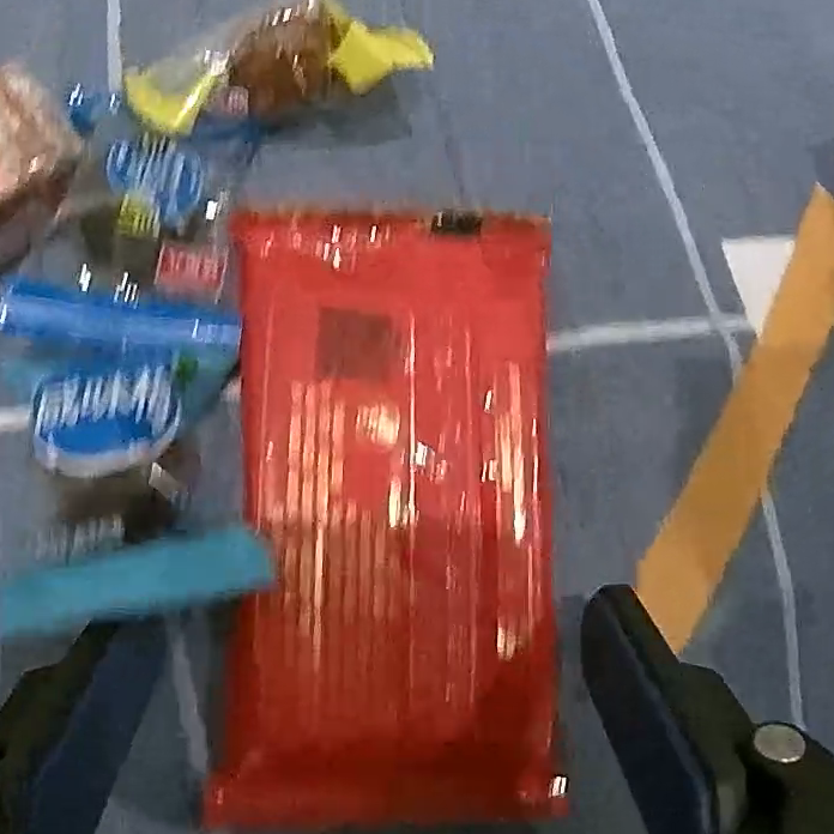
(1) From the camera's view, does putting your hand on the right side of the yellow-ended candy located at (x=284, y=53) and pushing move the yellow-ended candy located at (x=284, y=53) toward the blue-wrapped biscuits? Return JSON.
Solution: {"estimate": "yes"}
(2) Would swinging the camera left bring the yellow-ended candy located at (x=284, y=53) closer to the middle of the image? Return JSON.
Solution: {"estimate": "yes"}
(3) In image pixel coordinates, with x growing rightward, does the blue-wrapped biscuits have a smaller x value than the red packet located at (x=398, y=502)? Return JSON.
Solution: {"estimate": "yes"}
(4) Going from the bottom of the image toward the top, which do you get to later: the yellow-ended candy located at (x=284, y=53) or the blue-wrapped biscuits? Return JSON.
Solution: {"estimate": "the yellow-ended candy"}
